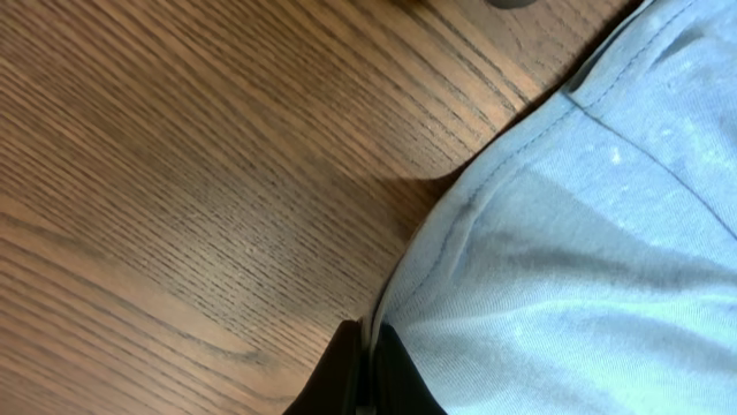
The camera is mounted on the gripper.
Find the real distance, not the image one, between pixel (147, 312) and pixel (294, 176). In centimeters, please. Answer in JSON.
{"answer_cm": 9.2}
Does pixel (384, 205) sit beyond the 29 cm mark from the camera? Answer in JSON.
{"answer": false}
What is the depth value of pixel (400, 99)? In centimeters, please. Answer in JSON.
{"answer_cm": 13.8}
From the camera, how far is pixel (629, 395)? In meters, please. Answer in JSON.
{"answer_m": 0.174}
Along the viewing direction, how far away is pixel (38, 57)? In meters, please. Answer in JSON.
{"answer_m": 0.133}
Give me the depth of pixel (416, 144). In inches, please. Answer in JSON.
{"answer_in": 5.7}
